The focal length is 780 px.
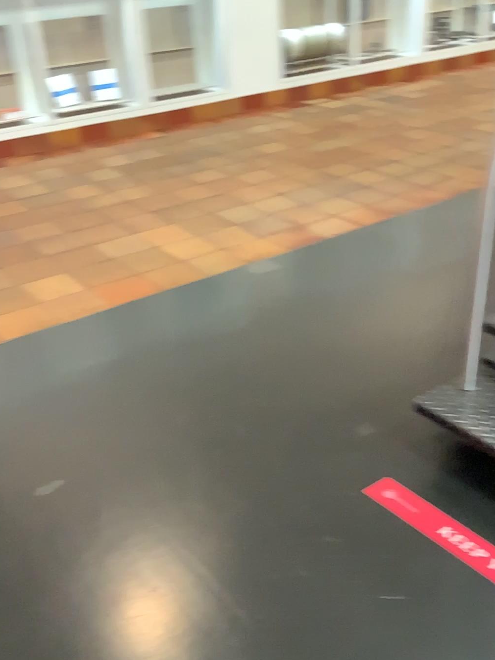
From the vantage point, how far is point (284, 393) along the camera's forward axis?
274 cm

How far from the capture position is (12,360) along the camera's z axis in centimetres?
307

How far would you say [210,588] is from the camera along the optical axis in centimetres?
193

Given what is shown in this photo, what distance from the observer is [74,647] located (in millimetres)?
1784

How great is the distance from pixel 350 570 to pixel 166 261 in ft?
7.43

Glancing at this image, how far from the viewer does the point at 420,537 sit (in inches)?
80.5

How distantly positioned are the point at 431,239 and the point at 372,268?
0.50m

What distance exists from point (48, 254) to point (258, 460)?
6.92 feet

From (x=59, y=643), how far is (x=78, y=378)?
4.13 feet

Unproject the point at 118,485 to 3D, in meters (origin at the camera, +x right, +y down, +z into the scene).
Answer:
(-0.39, 0.47, 2.33)

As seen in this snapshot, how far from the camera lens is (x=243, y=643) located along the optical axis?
1.77m

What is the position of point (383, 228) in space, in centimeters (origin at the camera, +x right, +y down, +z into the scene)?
(73, -54, 418)

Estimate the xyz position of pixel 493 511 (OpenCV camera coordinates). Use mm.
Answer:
(686, 505, 2117)

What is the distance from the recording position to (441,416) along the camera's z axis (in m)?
2.26

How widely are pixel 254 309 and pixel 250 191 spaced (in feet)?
5.40

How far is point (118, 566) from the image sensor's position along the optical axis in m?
2.02

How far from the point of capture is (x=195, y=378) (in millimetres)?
2873
